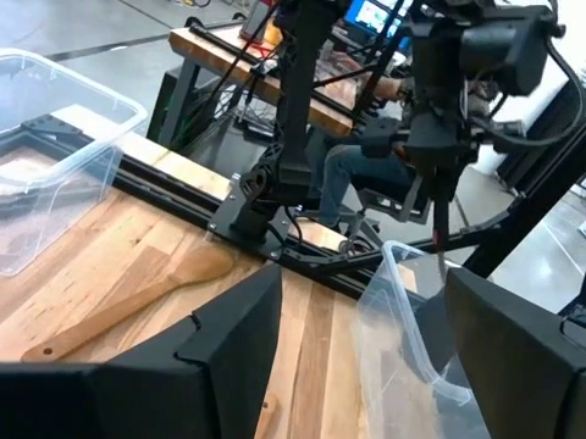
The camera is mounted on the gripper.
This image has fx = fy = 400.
The range from the camera to the spot at pixel (67,93) is 22.9 inches.
The range from the camera to the spot at pixel (126,166) is 27.3 inches.
The range from the camera to the spot at pixel (457,179) is 18.4 inches.
The range from the camera to the spot at pixel (40,31) is 117.5 inches.
The range from the camera to the spot at pixel (296,244) is 27.9 inches.
The range from the camera to the spot at pixel (62,95) is 23.0 inches.
The direct distance between the spot at pixel (126,166) and the spot at pixel (296,244) works out to 12.4 inches.
